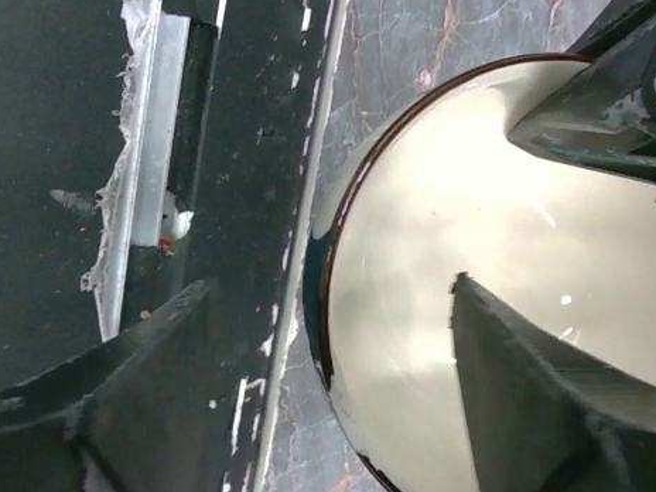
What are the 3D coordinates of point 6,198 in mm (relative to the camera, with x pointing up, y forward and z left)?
(13, 161, 84)

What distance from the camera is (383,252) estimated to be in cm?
16.1

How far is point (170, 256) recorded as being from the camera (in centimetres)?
19.5

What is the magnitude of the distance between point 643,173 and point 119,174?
0.140 m

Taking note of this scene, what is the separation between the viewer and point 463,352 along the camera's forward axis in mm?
132

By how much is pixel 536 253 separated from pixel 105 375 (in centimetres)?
13.4

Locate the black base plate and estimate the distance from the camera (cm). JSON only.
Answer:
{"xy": [28, 109], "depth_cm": 15.7}

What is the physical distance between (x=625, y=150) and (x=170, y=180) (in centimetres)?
12.7

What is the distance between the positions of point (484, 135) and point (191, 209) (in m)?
0.093

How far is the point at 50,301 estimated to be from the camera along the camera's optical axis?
0.174m

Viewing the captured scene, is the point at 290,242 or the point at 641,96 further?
the point at 290,242

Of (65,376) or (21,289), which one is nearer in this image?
(65,376)

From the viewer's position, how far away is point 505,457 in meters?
0.099

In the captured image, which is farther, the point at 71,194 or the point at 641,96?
the point at 71,194

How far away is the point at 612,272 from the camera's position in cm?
17.5

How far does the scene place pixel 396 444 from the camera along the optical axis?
14.7 cm

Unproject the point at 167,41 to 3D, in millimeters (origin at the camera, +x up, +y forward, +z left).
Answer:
(59, 174, 46)

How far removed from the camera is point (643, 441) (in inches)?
2.11
